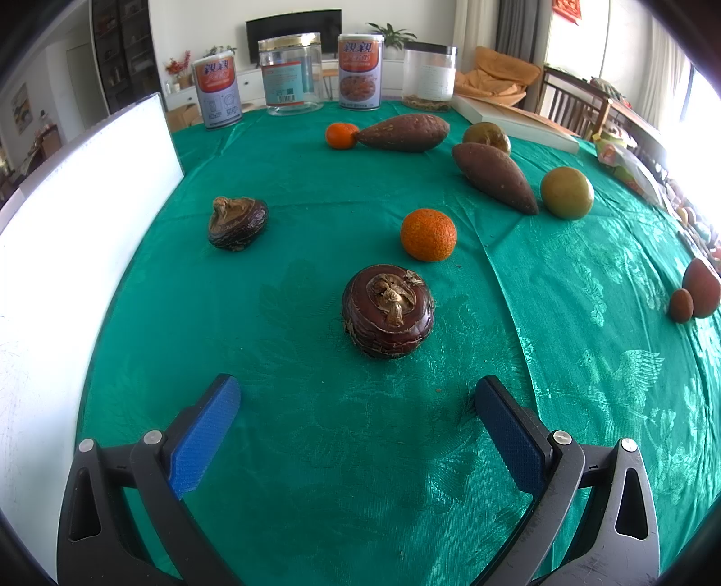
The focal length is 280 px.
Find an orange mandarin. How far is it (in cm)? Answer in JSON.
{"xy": [428, 235], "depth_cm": 14.2}
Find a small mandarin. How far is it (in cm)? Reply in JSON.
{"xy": [340, 135], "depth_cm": 23.4}
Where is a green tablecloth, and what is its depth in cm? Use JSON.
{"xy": [315, 451], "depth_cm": 9.8}
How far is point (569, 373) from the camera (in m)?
0.114
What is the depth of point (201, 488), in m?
0.084
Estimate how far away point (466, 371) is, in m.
0.118
